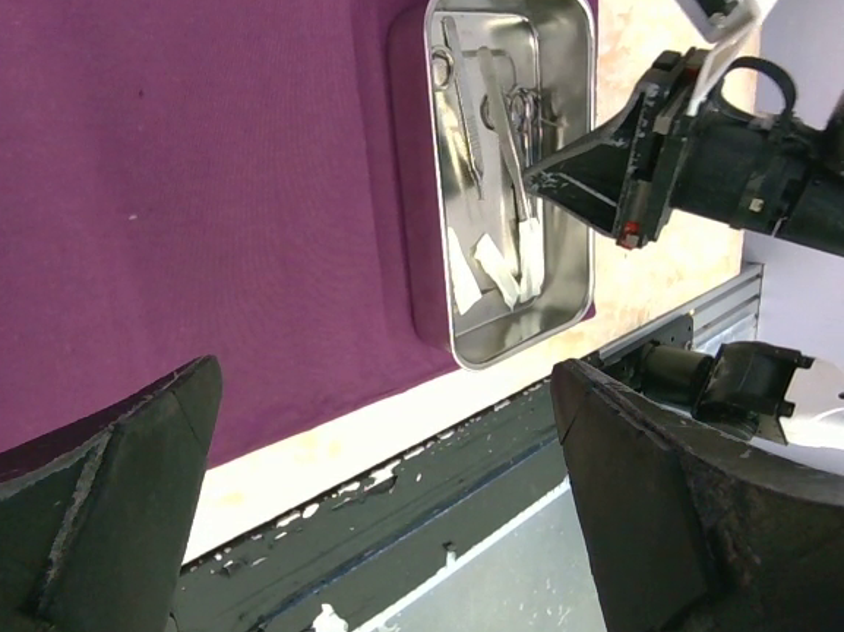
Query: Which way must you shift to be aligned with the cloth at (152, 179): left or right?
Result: left
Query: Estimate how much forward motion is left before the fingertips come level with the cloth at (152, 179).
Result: 14 centimeters
